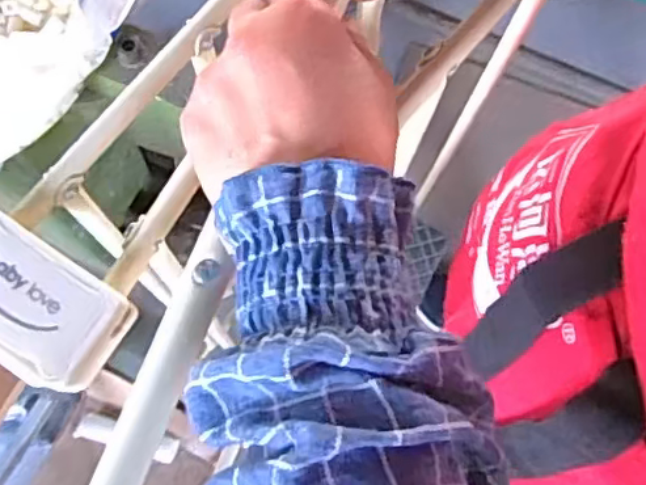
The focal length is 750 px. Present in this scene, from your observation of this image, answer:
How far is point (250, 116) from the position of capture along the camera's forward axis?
0.924 feet

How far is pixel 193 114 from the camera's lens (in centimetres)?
30.2

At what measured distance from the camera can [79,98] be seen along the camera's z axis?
554mm

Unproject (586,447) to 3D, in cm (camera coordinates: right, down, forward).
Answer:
(12.0, 9.4, 36.4)

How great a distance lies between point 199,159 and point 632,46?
1.111 meters

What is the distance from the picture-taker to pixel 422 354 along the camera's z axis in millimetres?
234

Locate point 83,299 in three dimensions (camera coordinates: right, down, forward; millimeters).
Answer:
(-108, 25, 328)

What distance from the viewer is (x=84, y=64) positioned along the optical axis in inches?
19.78

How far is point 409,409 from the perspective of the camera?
22.6 centimetres

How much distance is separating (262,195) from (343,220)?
1.18 inches

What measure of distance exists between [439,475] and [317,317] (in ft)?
0.196

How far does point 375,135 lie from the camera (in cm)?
27.5

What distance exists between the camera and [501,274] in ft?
1.448

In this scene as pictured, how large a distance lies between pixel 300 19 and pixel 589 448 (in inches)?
9.35

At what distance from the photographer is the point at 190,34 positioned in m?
0.371

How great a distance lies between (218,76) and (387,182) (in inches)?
3.31

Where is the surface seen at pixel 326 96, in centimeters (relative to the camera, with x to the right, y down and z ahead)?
(0.1, -5.4, 27.5)
